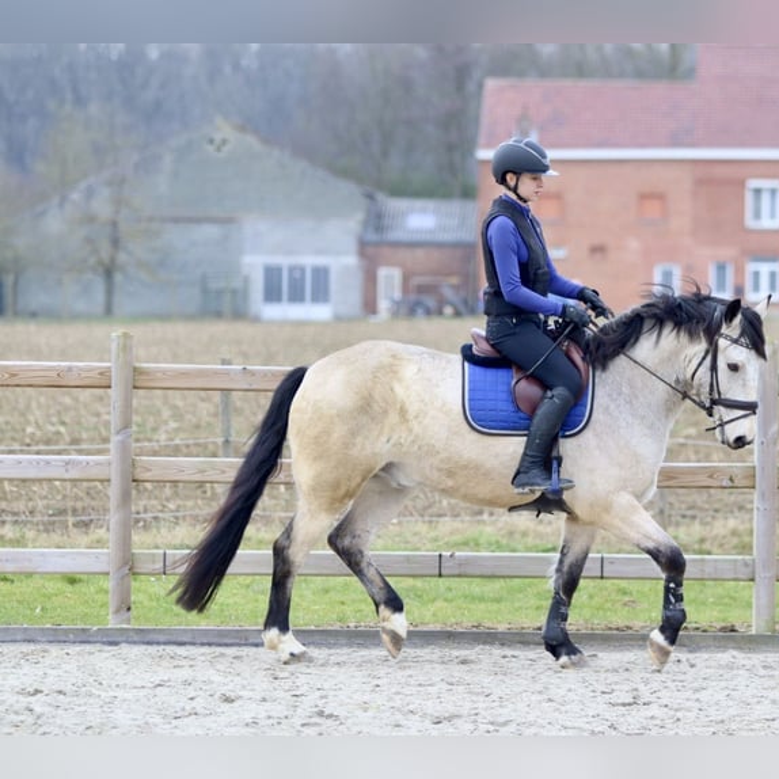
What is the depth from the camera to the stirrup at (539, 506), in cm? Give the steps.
Edge pixels: (507, 509), (567, 504)
True size parallel to the image plane ≈ 29.9 cm
Apparent size = √((567 − 507)² + (509 − 504)²) = 60 px
Focal length ≈ 2870 px
Depth = focal length × true size ÷ apparent size = 2870 × 29.9 ÷ 60 = 1430.2 cm
